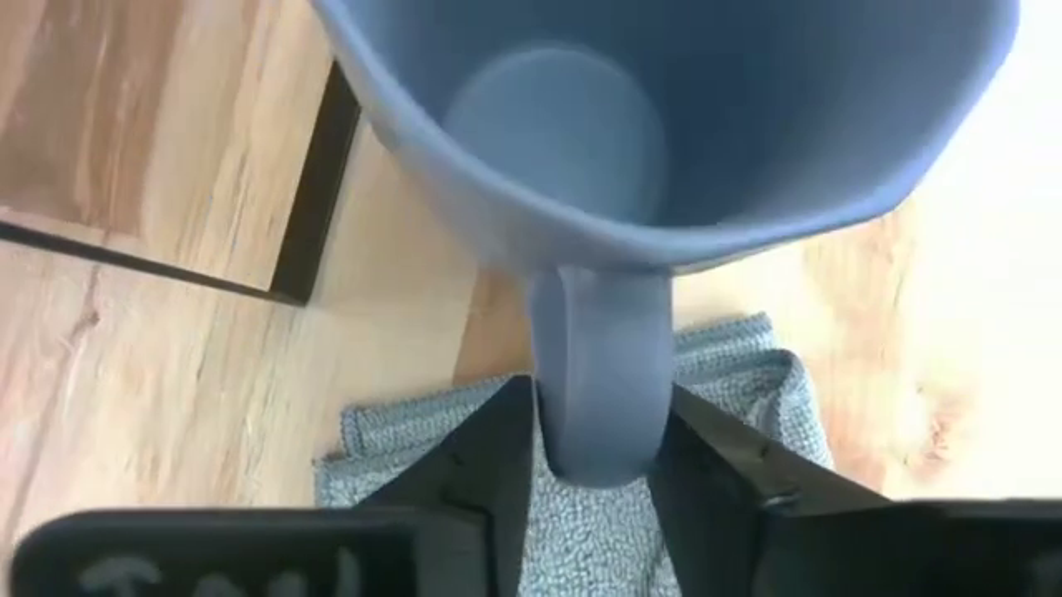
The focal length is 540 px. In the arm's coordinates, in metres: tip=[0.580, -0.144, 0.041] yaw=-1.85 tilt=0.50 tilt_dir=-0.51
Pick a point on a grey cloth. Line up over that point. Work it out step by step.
Grey cloth: pixel (594, 554)
Going straight down, the gripper lands at: (585, 392)
Error right in the picture ≈ 0.010 m
Error up in the picture ≈ -0.044 m
Picture right, in the arm's axes = (cos(yaw), sin(yaw)) = (cos(-1.85), sin(-1.85)) = (-0.276, -0.961)
Picture up, in the arm's axes = (-sin(yaw), cos(yaw)) = (0.961, -0.276)
Move = error right · picture right + error up · picture up = 0.010 · (-0.276, -0.961) + (-0.044) · (0.961, -0.276) = (-0.045, 0.003) m
Goal = tip + move = (0.580, -0.144) + (-0.045, 0.003) = (0.535, -0.141) m
Distance to move = √((-0.045)² + 0.003²) = 0.045 m
Already lined up (within 0.02 m)? 0.045 ≥ 0.02, so no
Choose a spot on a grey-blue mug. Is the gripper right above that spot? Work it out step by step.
Grey-blue mug: pixel (639, 138)
Going straight down, the gripper lands at: (585, 392)
Error right in the picture ≈ 0.026 m
Error up in the picture ≈ 0.073 m
Picture right, in the arm's axes = (cos(yaw), sin(yaw)) = (cos(-1.85), sin(-1.85)) = (-0.276, -0.961)
Picture up, in the arm's axes = (-sin(yaw), cos(yaw)) = (0.961, -0.276)
Move = error right · picture right + error up · picture up = 0.026 · (-0.276, -0.961) + 0.073 · (0.961, -0.276) = (0.063, -0.045) m
Goal = tip + move = (0.580, -0.144) + (0.063, -0.045) = (0.643, -0.189) m
Distance to move = √(0.063² + (-0.045)²) = 0.077 m
Lined up (within 0.02 m)? 0.077 ≥ 0.02, so no
